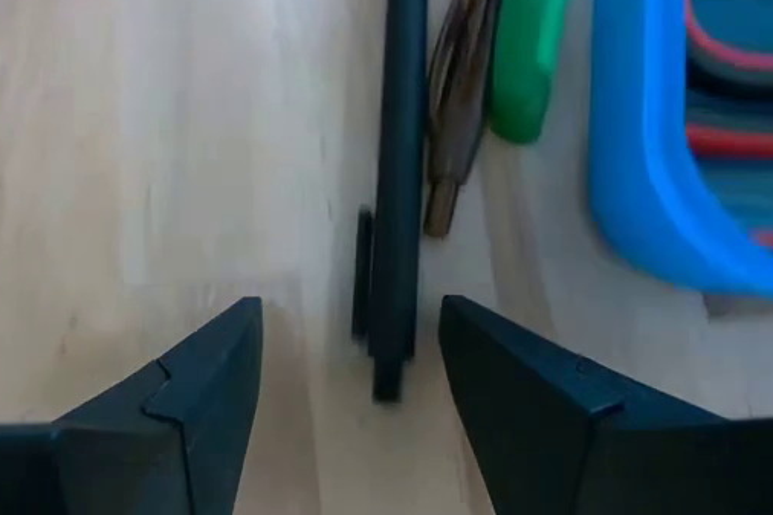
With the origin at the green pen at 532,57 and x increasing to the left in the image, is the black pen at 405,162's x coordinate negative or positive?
positive

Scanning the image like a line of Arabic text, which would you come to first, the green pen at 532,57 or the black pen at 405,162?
the green pen

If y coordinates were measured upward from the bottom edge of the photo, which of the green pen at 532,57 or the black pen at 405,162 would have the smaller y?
the black pen

